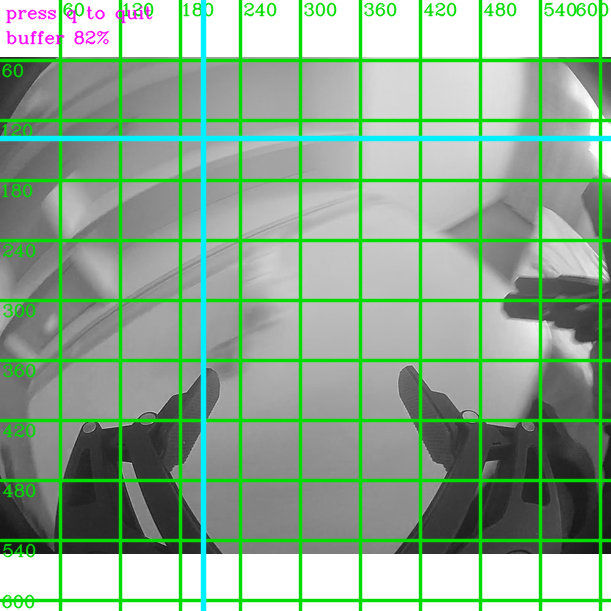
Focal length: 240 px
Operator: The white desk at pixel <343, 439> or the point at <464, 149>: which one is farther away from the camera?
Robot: point at <464, 149>
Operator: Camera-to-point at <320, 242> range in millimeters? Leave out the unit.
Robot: 311
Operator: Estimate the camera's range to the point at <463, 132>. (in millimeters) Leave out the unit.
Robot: 717
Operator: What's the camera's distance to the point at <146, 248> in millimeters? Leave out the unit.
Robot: 333
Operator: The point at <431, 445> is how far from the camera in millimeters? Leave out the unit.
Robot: 68
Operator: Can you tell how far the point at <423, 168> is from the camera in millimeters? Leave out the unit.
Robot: 763
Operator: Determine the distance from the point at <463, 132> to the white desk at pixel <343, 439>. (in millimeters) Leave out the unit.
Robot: 1332
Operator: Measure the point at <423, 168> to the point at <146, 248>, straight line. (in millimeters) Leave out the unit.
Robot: 993
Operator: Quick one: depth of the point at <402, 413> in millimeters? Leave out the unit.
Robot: 171
